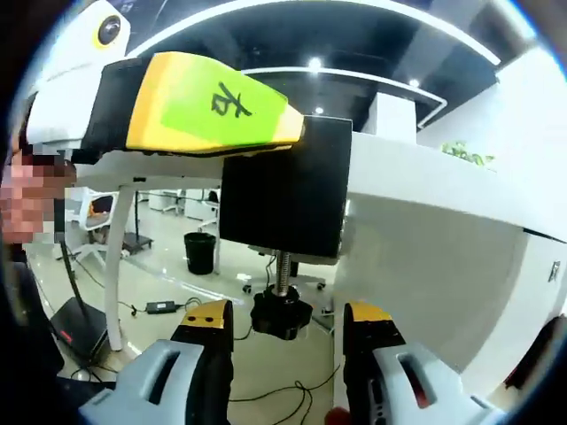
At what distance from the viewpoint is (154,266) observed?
3.957ft

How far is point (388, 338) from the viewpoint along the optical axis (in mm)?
60

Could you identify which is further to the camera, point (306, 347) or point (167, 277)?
point (167, 277)

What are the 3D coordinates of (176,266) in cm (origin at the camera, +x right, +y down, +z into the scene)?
(-95.5, 44.9, 130.5)

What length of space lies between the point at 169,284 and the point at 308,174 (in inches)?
54.51

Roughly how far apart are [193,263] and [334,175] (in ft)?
4.92

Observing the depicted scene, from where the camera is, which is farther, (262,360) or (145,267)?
(145,267)

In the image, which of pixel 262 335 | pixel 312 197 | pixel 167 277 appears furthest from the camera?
pixel 167 277

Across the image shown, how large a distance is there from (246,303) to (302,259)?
1.538 ft

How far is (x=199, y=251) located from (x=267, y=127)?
143.5cm

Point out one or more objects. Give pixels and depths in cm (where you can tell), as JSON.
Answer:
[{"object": "black metal C-shaped clamp fixture", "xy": [285, 188], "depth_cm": 6.5}, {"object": "black round knob", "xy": [280, 317], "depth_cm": 8.9}, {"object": "white desk", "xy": [416, 230]}]

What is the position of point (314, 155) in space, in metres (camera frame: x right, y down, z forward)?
(0.008, -0.020, 0.062)

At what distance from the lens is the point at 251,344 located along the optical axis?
70.3cm

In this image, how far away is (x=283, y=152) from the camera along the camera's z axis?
0.210ft

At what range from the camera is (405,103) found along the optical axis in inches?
97.26

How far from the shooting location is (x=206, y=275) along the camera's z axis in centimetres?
128.6

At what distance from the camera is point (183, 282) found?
1120 millimetres

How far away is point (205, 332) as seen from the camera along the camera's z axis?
0.07 metres
